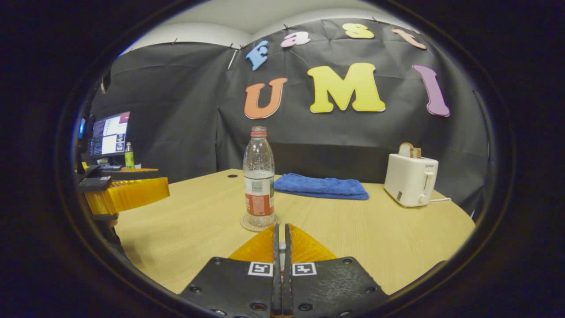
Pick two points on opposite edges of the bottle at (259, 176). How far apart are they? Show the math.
Real size ≈ 5.7 cm
Edge pixels: (243, 177), (273, 176)
Size in the image = √((273 - 243)² + (177 - 176)²) = 30 px
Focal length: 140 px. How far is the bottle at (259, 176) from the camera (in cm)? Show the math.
Distance from the camera = focal length × real size / size in the image = 140 × 5.7 / 30 = 26.6 cm
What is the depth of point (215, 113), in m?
0.904
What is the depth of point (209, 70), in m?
0.823
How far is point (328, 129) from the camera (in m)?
0.577
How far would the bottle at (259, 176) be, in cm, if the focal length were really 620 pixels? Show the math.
Distance from the camera = focal length × real size / size in the image = 620 × 5.7 / 30 = 117.8 cm
